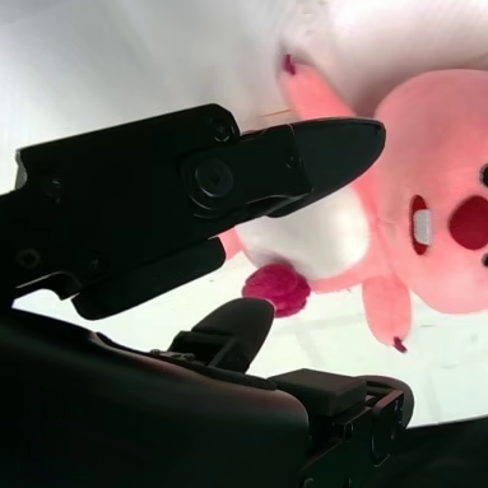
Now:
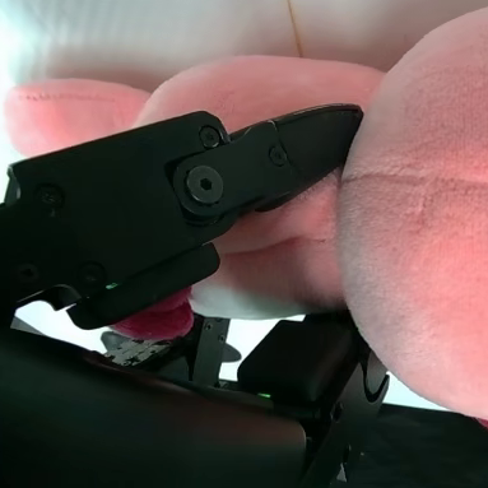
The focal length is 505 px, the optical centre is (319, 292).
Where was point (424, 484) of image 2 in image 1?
out of view
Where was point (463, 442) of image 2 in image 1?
out of view
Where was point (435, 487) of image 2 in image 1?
out of view
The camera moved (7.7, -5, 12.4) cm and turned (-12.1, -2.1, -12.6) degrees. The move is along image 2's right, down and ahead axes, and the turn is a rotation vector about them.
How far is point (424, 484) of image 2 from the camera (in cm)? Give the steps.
Match in image 1: out of view, so can't triangulate
Depth by eye ≈ 74.4 cm
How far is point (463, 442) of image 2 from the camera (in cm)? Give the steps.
Match in image 1: out of view, so can't triangulate
Depth by eye ≈ 76.2 cm
